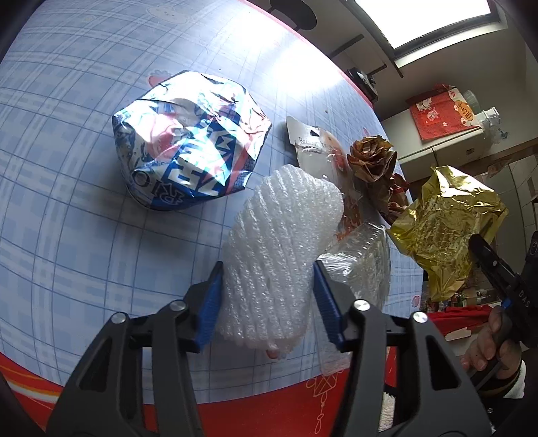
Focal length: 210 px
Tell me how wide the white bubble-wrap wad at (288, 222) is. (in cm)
4.7 centimeters
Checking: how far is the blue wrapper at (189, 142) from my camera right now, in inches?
3.6 inches
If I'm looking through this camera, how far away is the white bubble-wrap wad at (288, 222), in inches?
4.2 inches
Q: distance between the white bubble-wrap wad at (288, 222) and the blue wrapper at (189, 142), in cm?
6.5 centimeters
